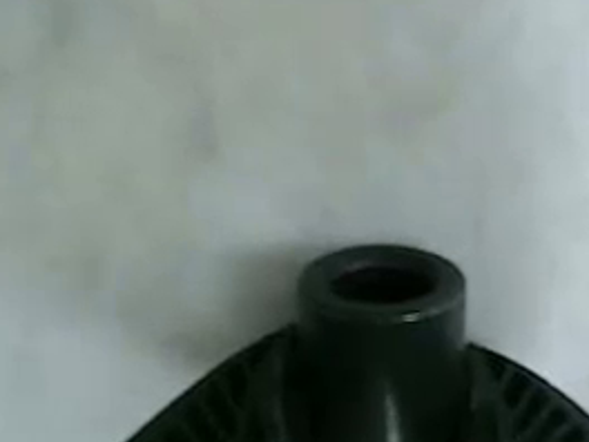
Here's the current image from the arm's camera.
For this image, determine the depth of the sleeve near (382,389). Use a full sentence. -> From the lens, the sleeve near (382,389) is about 4.7in away.
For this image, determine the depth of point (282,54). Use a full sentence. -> From the lens, point (282,54) is about 4.8in away.
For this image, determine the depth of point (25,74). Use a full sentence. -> From the lens, point (25,74) is about 5.0in away.
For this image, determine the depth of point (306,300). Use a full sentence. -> From the lens, point (306,300) is about 4.8in away.
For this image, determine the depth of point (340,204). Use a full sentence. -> From the lens, point (340,204) is about 5.0in away.
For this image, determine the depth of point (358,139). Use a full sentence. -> From the lens, point (358,139) is about 4.9in away.
